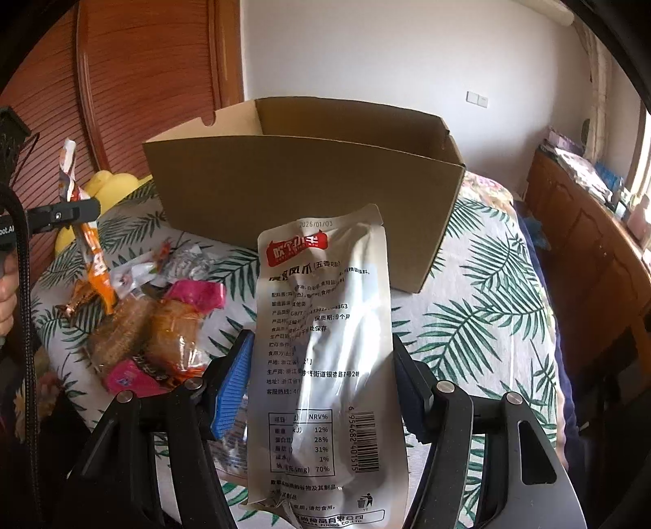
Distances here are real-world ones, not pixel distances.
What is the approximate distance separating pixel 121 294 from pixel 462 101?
2110 millimetres

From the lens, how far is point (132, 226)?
29.7cm

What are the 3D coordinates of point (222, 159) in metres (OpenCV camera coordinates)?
(-0.078, -0.090, 0.179)

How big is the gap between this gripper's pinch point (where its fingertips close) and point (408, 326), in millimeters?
96

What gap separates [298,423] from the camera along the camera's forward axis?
7.9 cm

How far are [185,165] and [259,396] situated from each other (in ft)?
0.691

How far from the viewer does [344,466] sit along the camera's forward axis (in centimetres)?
6.9

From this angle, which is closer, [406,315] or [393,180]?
[393,180]

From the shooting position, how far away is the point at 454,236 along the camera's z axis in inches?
10.97

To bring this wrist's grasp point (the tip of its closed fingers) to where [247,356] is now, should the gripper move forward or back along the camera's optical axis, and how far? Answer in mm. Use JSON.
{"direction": "back", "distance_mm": 28}

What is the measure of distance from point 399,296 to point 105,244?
1.286 ft

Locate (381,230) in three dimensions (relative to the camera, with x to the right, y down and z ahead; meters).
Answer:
(0.033, -0.021, 0.129)

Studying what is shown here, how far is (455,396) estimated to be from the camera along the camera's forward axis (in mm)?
65

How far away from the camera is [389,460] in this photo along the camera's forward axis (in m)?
0.069

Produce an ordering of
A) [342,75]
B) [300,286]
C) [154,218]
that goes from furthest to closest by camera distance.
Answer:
[342,75] → [154,218] → [300,286]

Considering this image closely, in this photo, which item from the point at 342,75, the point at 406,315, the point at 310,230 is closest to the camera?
the point at 310,230

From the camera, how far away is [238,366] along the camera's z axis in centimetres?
9.0

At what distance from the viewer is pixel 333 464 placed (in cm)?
6.9

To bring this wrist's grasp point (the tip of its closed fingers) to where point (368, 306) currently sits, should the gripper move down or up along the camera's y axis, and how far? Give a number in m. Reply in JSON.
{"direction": "up", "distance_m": 0.021}

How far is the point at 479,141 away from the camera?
1465 millimetres

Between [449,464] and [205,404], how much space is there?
7.2 centimetres

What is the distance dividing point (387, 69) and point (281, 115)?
1684 millimetres

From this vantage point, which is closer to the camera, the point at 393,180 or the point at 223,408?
the point at 223,408

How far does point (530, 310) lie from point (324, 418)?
0.826 ft

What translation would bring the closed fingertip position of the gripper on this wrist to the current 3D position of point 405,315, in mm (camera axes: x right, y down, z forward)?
(72, 2, 71)

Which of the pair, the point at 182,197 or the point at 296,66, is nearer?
the point at 182,197

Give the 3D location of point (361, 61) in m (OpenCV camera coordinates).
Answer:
(0.320, -1.569, 1.378)
